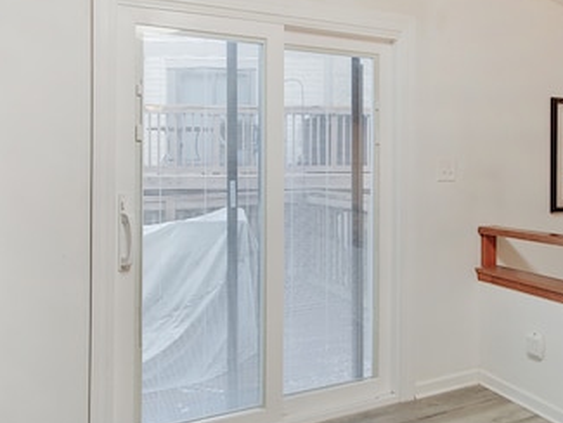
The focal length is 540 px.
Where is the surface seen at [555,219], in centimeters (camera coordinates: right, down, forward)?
(160, 4, 299)

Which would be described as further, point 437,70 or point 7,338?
point 437,70

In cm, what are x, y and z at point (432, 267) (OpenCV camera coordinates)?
(79, 29, 275)

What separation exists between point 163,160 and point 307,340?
3.53 feet

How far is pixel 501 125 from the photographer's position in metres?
2.80

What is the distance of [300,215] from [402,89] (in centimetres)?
80

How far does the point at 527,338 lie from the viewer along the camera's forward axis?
257cm

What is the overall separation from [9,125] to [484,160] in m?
2.17

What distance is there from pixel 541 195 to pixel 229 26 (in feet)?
6.38

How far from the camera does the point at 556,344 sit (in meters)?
2.41

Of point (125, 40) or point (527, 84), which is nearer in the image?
point (125, 40)

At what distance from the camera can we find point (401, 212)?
2.64m

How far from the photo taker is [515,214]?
9.47 ft

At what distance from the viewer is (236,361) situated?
2502 mm

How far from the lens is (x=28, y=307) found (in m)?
2.14

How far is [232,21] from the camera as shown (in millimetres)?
2304

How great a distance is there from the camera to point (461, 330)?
9.35 feet

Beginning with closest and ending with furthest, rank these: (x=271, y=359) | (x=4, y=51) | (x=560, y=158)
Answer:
(x=4, y=51), (x=271, y=359), (x=560, y=158)

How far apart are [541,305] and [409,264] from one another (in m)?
0.65

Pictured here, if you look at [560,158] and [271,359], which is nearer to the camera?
[271,359]

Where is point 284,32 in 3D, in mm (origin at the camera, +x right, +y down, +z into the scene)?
(23, -818, 2419)

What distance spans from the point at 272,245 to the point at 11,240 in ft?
3.24

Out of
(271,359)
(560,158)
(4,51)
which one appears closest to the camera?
(4,51)
